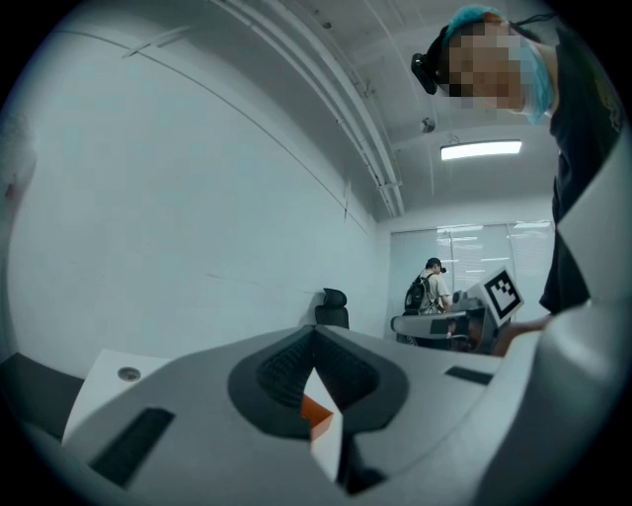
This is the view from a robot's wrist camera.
Camera distance of the spot at (322, 182)? I need it in meters. A rough figure will do. Answer in JSON. -> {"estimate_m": 1.5}
If I'm looking through this camera, how far away is the spot at (345, 265)? I need it in meters. A rough figure will do. Answer in JSON. -> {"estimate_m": 1.7}
which of the spot at (396, 231) and the spot at (325, 248) does the camera see from farther away
Answer in JSON. -> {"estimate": "spot at (396, 231)"}
Camera distance of the spot at (353, 186)? I need it in meters. A rough figure will do. Answer in JSON. -> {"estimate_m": 2.1}
